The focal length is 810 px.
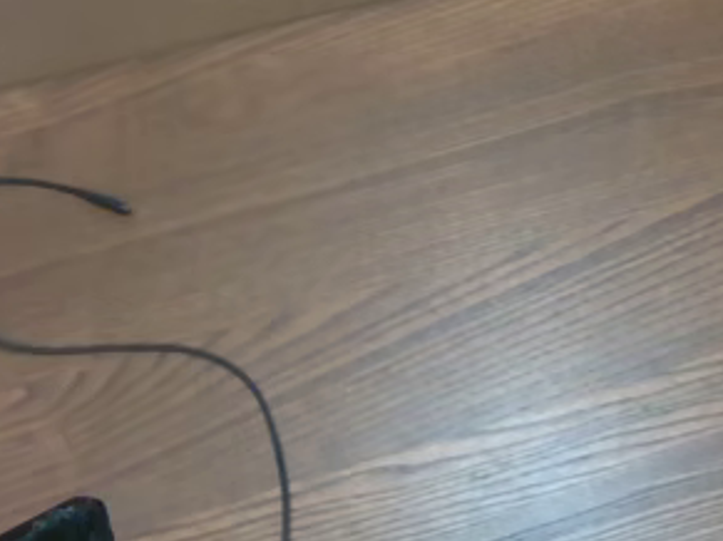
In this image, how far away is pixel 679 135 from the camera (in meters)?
0.611

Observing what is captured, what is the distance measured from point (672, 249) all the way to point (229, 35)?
405 millimetres

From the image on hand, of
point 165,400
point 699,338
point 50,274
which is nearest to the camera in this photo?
point 699,338

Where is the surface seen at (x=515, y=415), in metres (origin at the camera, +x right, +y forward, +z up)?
(0.107, 0.547, -0.100)

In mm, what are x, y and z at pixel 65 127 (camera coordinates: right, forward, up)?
(-229, 691, 113)

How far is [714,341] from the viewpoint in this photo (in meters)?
0.545

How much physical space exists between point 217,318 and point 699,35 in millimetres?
453

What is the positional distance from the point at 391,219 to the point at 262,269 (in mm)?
102

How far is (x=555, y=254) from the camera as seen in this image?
23.16 inches

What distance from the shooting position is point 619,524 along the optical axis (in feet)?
1.670

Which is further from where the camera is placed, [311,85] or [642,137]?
[311,85]

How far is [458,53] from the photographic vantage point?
2.198 feet

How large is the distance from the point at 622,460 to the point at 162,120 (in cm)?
44.2

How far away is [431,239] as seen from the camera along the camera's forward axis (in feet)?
1.993

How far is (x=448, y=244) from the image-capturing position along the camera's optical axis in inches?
23.80

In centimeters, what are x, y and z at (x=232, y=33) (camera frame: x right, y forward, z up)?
(-10.4, 70.6, 19.9)

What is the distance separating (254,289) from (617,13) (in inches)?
14.94

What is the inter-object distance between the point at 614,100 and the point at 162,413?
415 millimetres

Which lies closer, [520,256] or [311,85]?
[520,256]

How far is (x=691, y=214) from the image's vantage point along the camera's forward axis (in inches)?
23.01

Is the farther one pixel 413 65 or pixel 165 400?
pixel 413 65

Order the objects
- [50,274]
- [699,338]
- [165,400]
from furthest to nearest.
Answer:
[50,274], [165,400], [699,338]

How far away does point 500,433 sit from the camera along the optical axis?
1.786 feet
